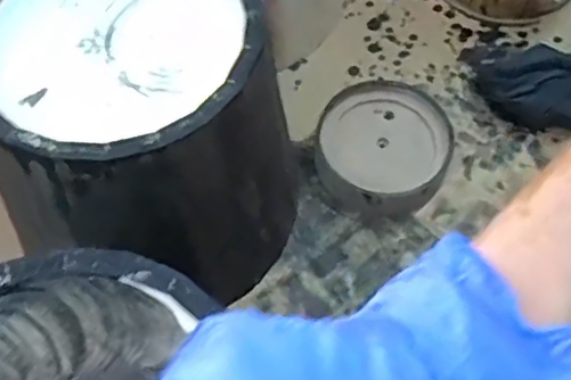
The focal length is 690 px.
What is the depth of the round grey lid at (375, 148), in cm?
56.6
